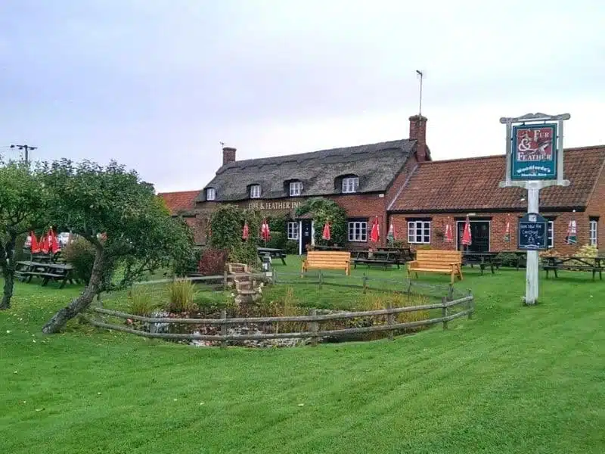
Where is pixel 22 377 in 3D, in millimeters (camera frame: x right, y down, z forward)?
(-3599, 1928, 7270)

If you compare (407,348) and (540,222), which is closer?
(407,348)

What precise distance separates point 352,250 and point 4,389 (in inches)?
968

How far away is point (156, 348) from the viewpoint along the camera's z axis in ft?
29.9

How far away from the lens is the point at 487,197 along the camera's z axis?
26.4 m

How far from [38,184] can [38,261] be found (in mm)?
10747

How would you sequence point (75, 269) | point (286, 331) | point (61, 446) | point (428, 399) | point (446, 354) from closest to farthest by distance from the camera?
point (61, 446) < point (428, 399) < point (446, 354) < point (286, 331) < point (75, 269)

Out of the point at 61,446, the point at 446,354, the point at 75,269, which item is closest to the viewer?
the point at 61,446

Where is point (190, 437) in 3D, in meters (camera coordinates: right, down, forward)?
(-1.00, 1.88, 5.05)

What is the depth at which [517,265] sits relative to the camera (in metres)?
20.2

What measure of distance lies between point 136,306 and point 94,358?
4.82m

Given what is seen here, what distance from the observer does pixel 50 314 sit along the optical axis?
12.4m

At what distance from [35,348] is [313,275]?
33.0ft

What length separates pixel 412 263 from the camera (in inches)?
692

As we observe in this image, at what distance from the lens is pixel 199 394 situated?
6383mm

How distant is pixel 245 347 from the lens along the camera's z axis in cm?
979

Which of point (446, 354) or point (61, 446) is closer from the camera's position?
point (61, 446)

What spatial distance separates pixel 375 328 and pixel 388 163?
895 inches

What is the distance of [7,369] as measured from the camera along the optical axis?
762 cm

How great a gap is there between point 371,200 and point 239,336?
2227 centimetres

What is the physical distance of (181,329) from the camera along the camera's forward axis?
12328 mm

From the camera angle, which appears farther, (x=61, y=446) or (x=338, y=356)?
(x=338, y=356)

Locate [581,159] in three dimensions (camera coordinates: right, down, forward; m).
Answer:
(12.51, -3.04, 25.41)
